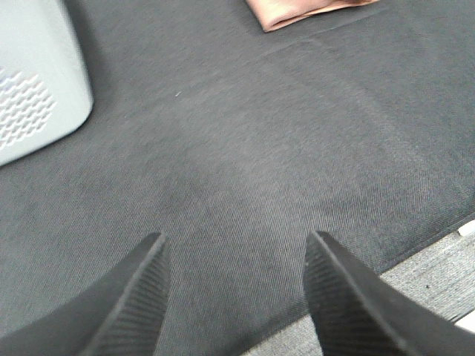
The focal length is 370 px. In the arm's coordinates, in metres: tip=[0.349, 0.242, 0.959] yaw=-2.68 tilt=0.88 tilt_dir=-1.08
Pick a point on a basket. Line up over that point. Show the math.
Basket: pixel (36, 82)
Going straight down, the gripper lands at: (237, 328)
Offset right in the picture ~ -0.185 m
Offset up in the picture ~ 0.200 m
Picture right, in the arm's axes = (cos(yaw), sin(yaw)) = (cos(-2.68), sin(-2.68)) = (-0.895, -0.445)
Picture up, in the arm's axes = (-sin(yaw), cos(yaw)) = (0.445, -0.895)
Move = offset right * picture right + offset up * picture up = -0.185 * (-0.895, -0.445) + 0.200 * (0.445, -0.895) = (0.255, -0.097) m
Goal = tip + move = (0.349, 0.242) + (0.255, -0.097) = (0.604, 0.145) m
Distance to move = sqrt(0.255**2 + (-0.097)**2) = 0.273 m
Lined up already (within 0.02 m)? 0.273 >= 0.02, so no
